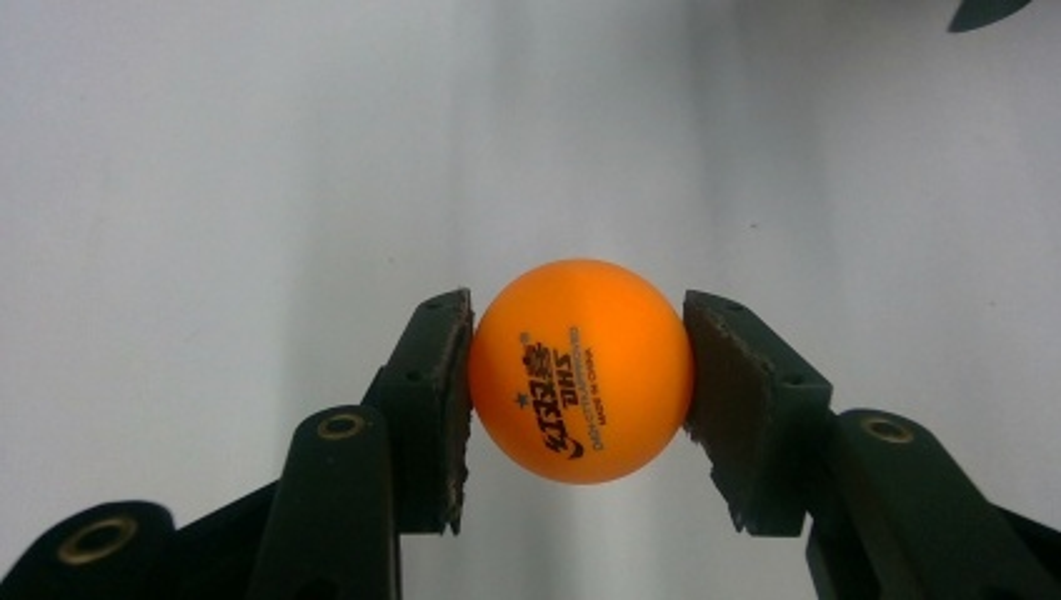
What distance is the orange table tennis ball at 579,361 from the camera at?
It's roughly 2.9 in from the lens.
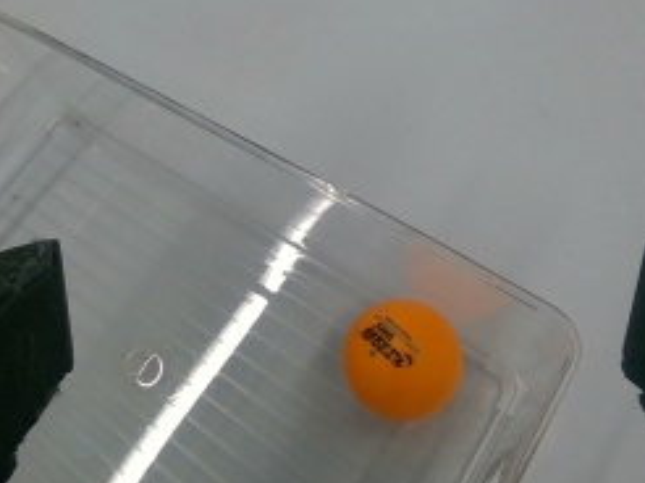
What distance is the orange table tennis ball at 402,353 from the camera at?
It's roughly 7.1 in from the lens.
